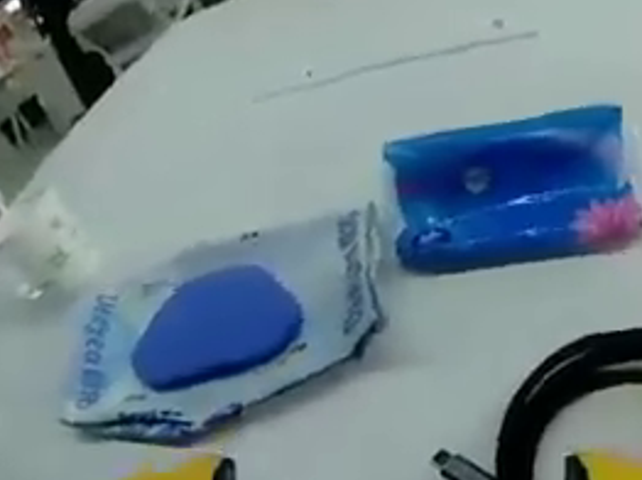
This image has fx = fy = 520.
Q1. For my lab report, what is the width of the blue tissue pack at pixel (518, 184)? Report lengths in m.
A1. approximately 0.073 m

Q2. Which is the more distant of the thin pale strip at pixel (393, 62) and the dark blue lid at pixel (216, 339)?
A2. the thin pale strip

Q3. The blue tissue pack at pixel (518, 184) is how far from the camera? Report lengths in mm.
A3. approximately 259 mm

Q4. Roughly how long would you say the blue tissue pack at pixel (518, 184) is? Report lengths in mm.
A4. approximately 125 mm

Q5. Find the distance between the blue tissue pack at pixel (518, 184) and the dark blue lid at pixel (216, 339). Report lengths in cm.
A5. approximately 18.0 cm

